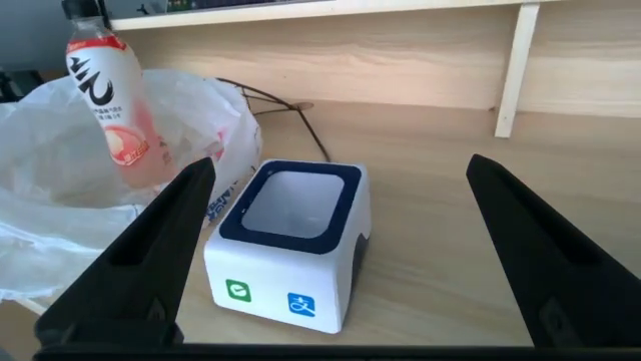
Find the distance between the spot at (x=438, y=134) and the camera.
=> 18.3 in
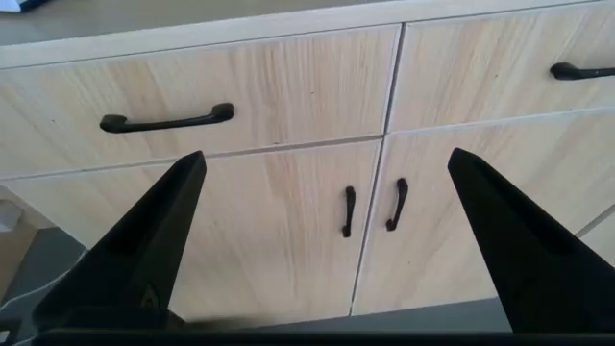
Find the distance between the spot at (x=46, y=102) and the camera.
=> 11.4 in
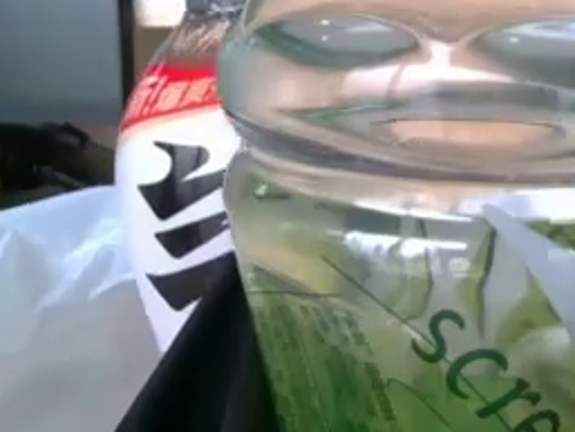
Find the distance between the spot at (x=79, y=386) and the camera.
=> 9.2 in
